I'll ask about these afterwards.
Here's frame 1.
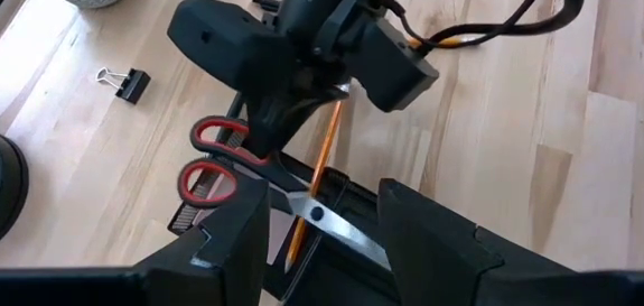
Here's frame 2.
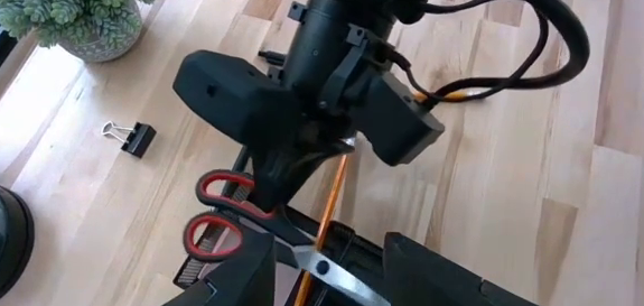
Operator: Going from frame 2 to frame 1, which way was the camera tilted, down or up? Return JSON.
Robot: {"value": "down"}
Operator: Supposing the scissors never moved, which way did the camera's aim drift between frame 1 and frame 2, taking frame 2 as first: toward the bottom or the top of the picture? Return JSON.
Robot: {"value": "the bottom"}
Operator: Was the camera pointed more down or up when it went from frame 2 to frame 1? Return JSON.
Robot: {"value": "down"}
